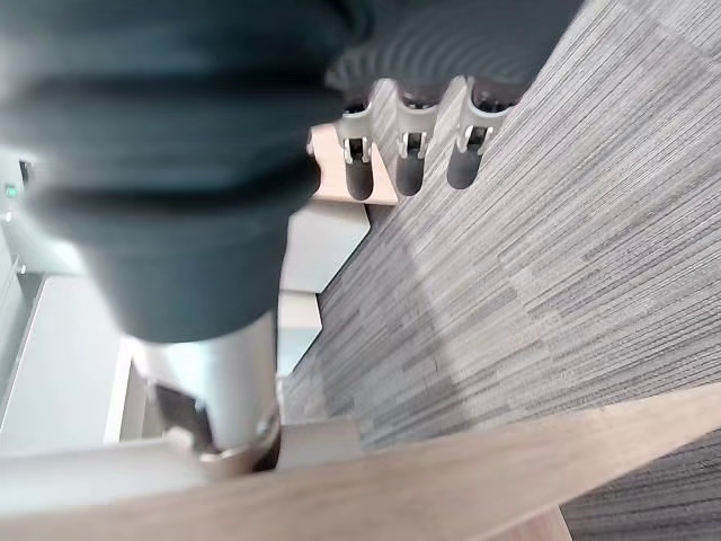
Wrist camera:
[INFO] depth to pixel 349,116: 139 mm
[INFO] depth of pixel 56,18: 42 mm
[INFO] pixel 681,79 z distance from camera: 531 mm
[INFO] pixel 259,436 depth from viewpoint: 97 mm
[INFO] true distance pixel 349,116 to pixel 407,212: 887 mm
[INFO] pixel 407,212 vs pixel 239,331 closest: Pixel 239,331
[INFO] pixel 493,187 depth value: 801 mm
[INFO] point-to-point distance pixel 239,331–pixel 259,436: 39 mm
